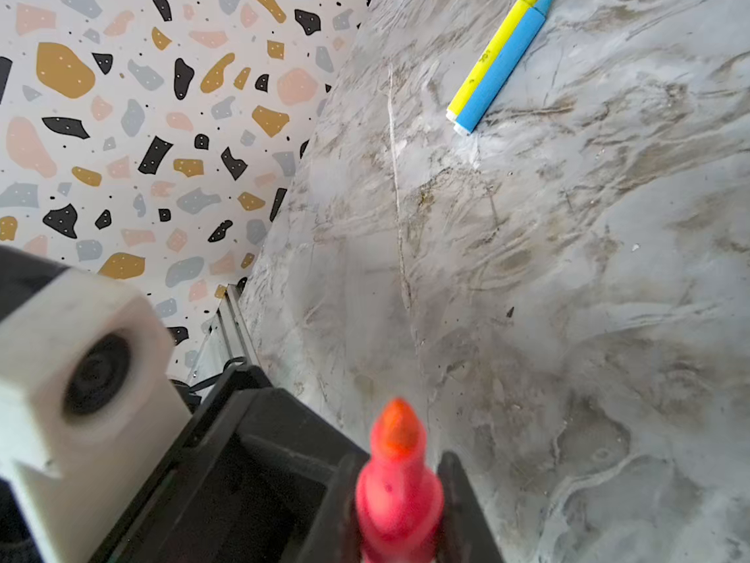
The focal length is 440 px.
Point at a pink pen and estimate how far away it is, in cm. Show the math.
Pixel: (398, 486)
Opposite edges: (356, 510), (442, 510)
Size in pixels = 442 - 356 = 86 px
Actual size ≈ 1.4 cm
Distance from the camera = focal length × actual size / size in pixels = 440 × 1.4 / 86 = 7.2 cm
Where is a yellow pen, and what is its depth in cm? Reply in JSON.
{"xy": [525, 3], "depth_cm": 33.3}
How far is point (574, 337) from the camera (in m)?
0.228
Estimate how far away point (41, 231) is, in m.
0.589
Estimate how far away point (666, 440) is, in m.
0.182
